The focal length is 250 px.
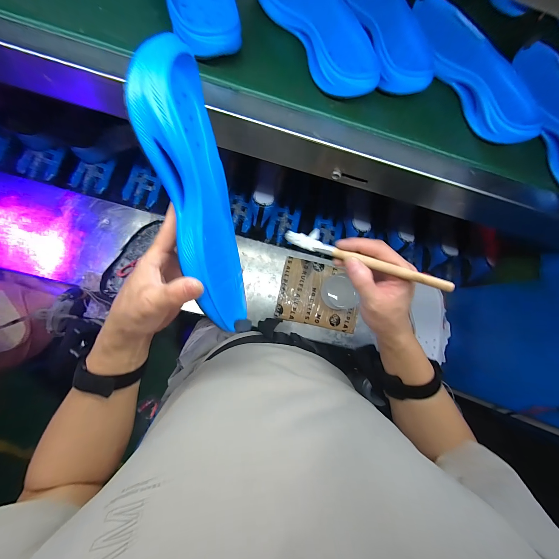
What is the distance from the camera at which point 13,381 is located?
73.2 centimetres

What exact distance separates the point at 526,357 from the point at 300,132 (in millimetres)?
690

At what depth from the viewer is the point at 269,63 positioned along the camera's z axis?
0.367 metres

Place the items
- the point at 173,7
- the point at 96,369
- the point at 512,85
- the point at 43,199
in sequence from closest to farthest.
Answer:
the point at 96,369, the point at 173,7, the point at 512,85, the point at 43,199

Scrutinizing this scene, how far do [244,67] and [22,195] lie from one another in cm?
68.0

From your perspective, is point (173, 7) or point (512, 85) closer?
point (173, 7)

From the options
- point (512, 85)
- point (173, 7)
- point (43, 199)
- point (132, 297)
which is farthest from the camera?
point (43, 199)

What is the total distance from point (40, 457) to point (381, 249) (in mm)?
449

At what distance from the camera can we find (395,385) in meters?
0.344

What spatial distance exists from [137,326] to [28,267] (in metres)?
0.642

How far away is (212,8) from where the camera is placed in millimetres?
325

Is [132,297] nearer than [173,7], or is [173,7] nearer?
[132,297]

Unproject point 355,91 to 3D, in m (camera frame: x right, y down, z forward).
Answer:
(0.105, -0.258, 0.341)

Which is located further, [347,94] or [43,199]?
[43,199]

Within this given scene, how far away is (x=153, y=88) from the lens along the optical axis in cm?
19.6

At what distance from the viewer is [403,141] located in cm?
36.9

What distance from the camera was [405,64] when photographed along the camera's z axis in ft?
1.137

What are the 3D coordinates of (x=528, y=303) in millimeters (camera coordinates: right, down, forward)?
(586, 57, 583)

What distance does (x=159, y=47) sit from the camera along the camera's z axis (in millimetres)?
201

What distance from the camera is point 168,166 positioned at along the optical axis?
0.225 metres

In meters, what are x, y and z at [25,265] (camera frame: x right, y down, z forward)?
(-0.658, -0.037, 0.641)

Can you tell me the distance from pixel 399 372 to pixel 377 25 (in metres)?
0.483

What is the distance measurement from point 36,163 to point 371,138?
892mm
